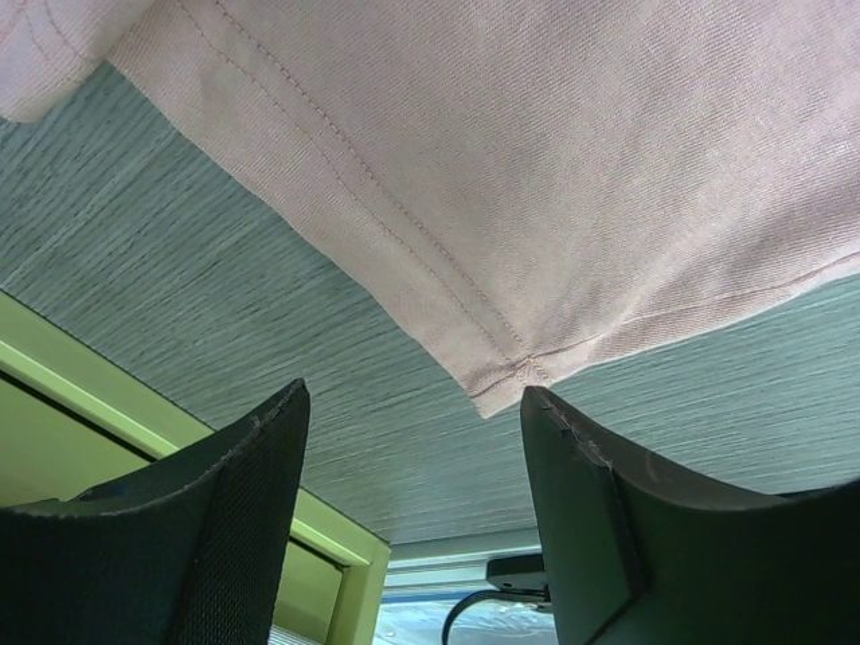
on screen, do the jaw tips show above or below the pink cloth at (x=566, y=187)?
below

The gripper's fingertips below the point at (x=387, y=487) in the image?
no

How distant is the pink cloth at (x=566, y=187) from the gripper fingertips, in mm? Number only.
67

